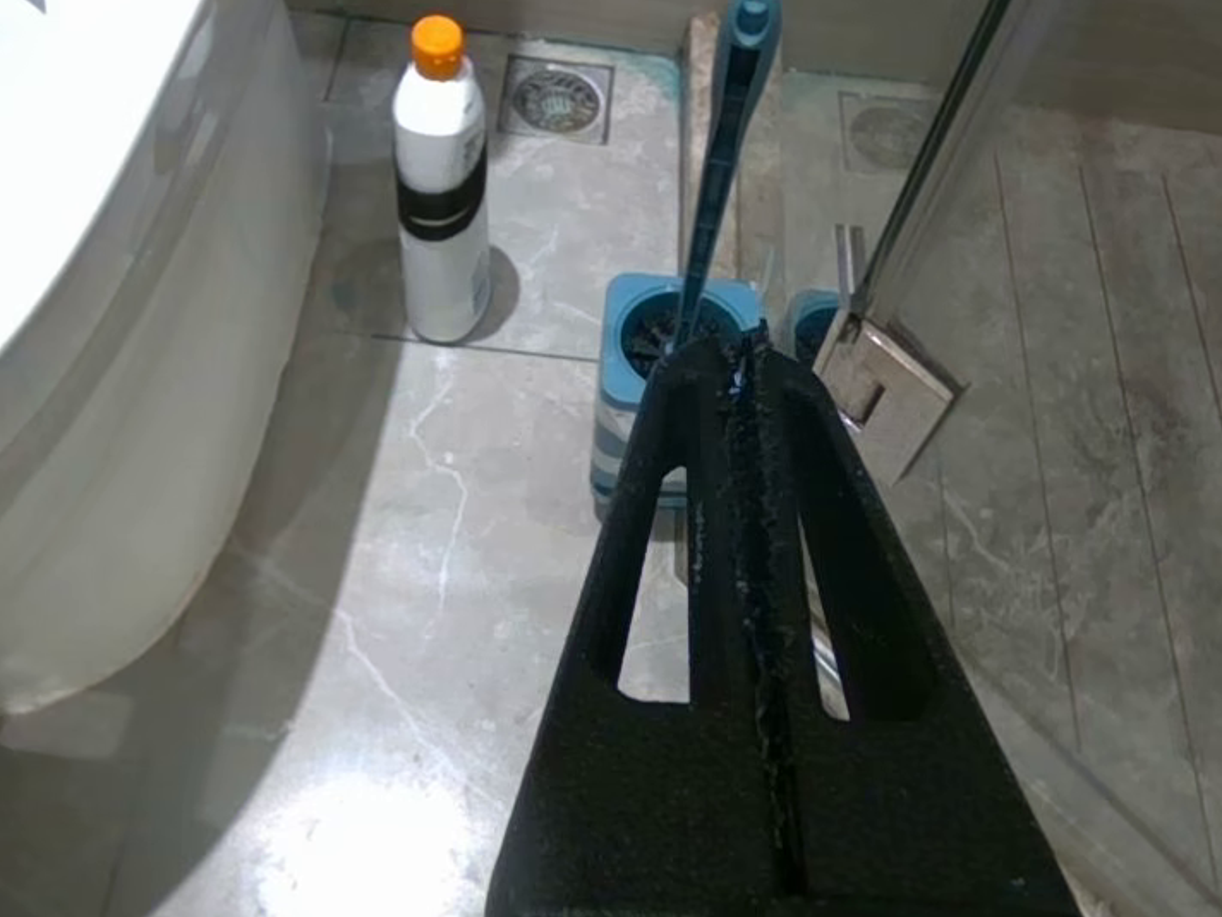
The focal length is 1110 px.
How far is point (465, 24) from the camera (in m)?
1.028
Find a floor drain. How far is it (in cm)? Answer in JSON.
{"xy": [558, 98], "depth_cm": 100.9}
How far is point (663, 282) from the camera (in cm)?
72.2
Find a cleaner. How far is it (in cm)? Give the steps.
Location: (443, 181)
Opposite edges: (395, 179), (486, 177)
Size in pixels = sqrt((486 - 395)^2 + (179 - 177)^2) = 91 px
True size ≈ 6.2 cm
Distance = focal length * true size / size in pixels = 1110 * 6.2 / 91 = 75.6 cm
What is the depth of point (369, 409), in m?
0.836
